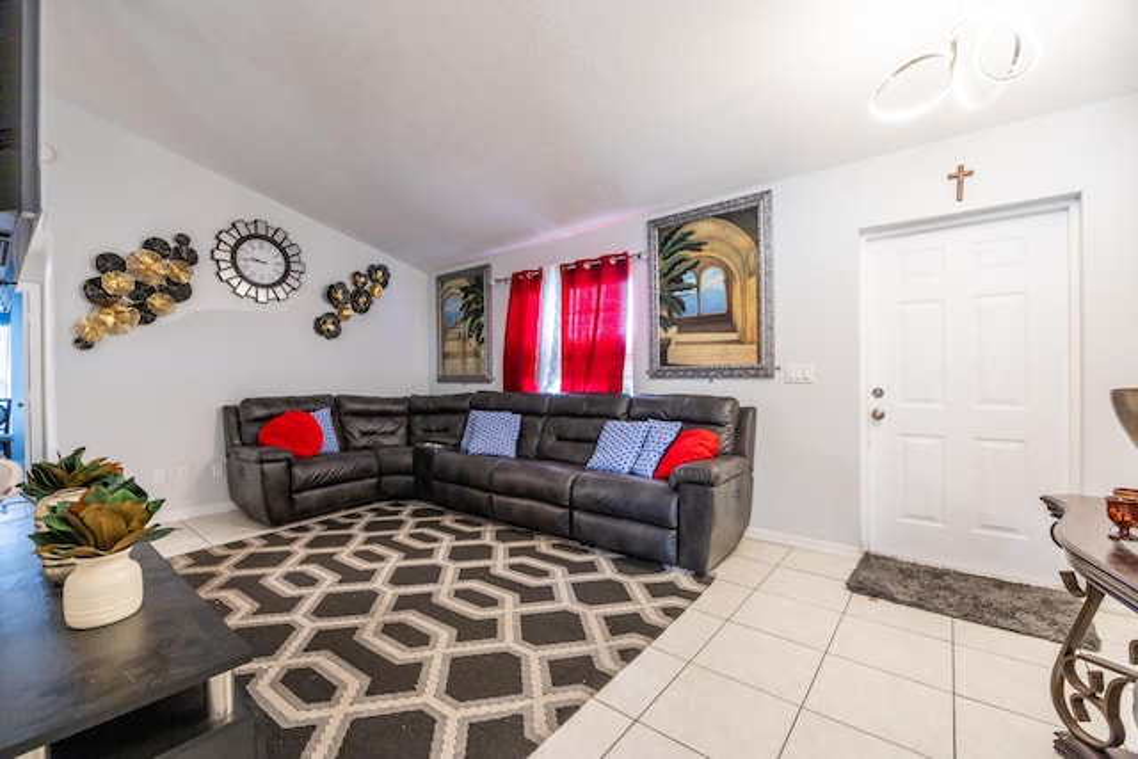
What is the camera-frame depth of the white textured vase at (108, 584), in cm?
109.1
